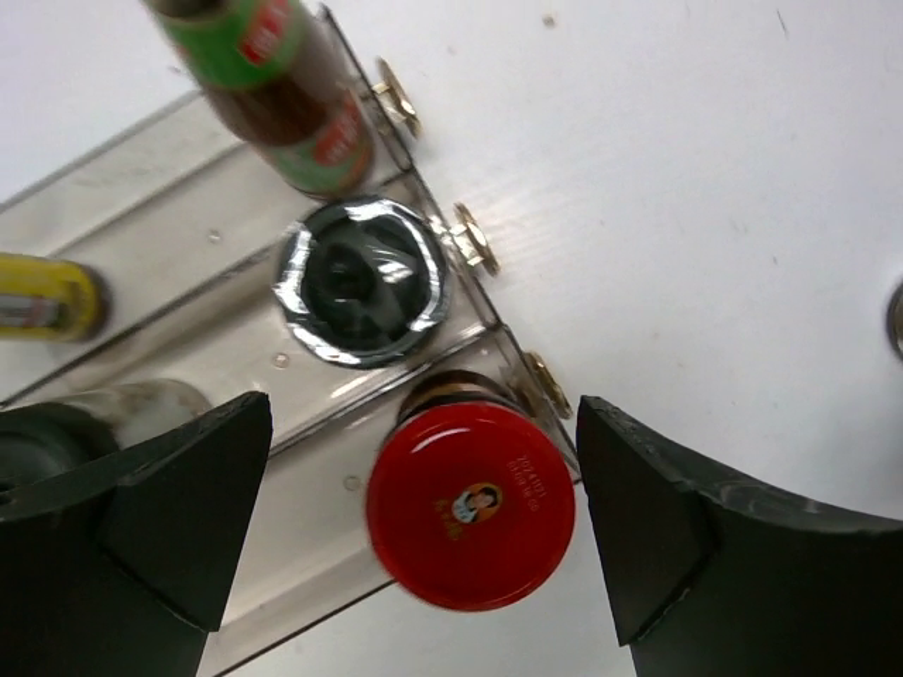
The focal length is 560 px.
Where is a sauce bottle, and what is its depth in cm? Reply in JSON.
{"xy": [264, 64], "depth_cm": 16.8}
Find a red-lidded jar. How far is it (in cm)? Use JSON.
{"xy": [471, 508], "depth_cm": 17.3}
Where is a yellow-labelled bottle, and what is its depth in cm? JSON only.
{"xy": [51, 299], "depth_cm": 26.1}
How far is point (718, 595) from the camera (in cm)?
7.2
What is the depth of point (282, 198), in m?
0.30
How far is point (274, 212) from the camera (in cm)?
30.3
